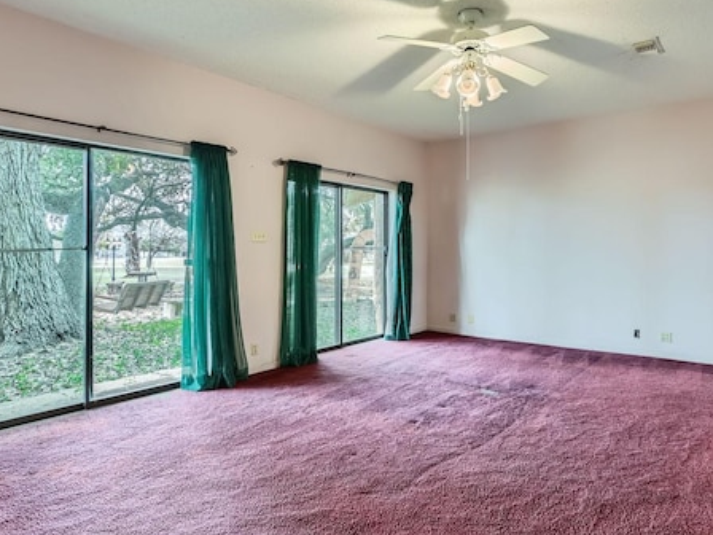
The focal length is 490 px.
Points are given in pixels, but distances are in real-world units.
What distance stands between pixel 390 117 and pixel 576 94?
213 cm

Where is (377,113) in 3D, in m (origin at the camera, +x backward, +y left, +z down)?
(-5.65, -0.27, -1.81)

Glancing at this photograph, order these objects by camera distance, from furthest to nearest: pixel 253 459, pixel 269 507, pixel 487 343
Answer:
pixel 487 343 > pixel 253 459 > pixel 269 507

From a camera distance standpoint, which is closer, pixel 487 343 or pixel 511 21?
pixel 511 21

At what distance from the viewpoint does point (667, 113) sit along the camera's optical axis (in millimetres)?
5008

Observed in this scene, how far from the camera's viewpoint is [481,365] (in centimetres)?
519

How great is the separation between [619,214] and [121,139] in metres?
5.13

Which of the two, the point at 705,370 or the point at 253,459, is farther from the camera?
the point at 705,370

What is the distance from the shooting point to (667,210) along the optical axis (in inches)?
200

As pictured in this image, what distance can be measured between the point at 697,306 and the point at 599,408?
7.42ft

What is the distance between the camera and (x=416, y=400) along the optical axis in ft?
13.5

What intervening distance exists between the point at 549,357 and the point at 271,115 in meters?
4.03

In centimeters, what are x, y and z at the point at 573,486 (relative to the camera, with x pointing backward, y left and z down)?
(-256, -117, 117)

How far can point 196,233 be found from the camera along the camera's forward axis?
4510 millimetres

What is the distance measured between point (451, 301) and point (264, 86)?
388 cm

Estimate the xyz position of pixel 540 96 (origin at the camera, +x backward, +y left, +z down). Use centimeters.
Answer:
(-477, -191, -177)

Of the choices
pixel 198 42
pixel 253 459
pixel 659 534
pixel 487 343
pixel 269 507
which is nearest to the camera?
pixel 659 534

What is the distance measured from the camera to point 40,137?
3745mm

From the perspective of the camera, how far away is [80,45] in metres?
3.81

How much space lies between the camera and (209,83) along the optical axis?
4603 mm

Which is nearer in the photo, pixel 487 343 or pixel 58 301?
pixel 58 301

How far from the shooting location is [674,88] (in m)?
4.40

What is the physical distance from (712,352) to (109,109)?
6153 mm
